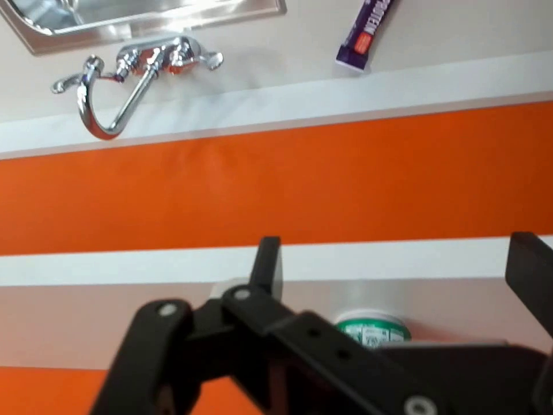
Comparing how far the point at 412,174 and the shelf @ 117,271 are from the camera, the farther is the point at 412,174.
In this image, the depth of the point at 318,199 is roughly 595 mm.
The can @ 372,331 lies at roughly 273 mm from the camera.
